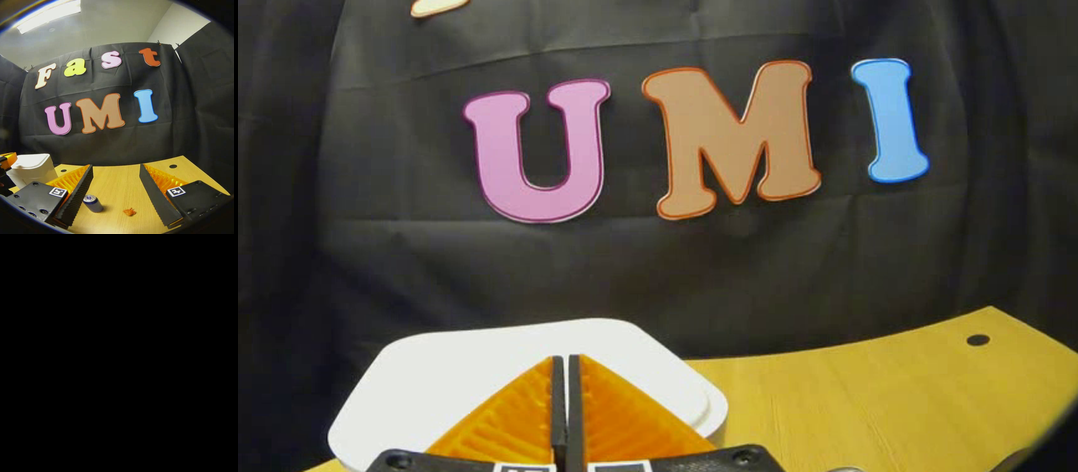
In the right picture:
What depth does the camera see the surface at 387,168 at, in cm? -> That's 69.9 cm.
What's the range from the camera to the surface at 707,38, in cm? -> Maybe 66.0 cm.
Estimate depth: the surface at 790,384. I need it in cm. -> I'd say 59.8 cm.
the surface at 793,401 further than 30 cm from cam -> yes
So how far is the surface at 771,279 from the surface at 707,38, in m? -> 0.536 m or so.
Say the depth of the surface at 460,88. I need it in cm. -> It's about 67.0 cm away.
